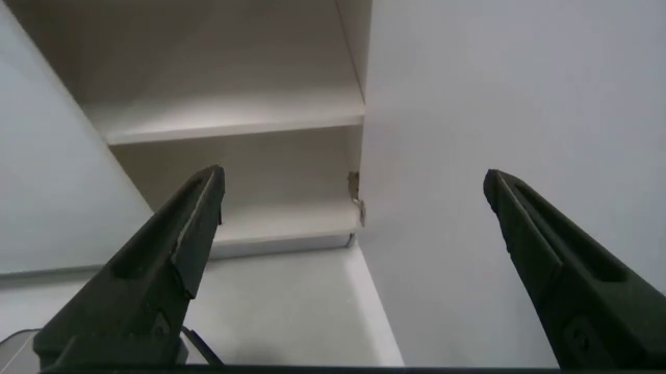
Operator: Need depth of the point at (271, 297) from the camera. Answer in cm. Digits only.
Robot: 73.2
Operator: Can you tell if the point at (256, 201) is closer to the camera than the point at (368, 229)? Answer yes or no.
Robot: No
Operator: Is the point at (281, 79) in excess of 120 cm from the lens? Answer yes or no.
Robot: No
